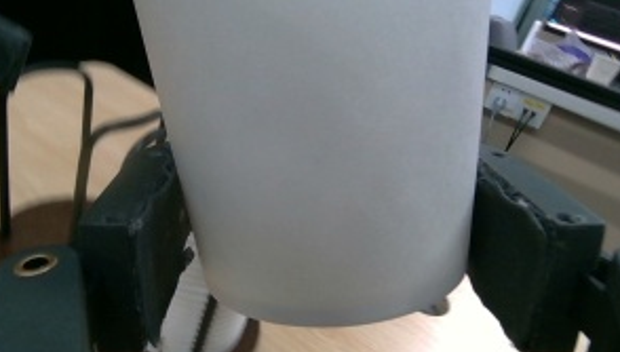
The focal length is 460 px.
Is the paper near 317,121 less than 16 cm away from where the picture was taken? (Y/N)
Y
Is the surface at 606,165 less than 200 cm away from where the picture was taken? (Y/N)
Y
Is the surface at 519,66 less than 130 cm away from where the picture was taken? (Y/N)
Y
Is the surface at 488,211 less than 4 cm away from where the picture was taken? (Y/N)
N
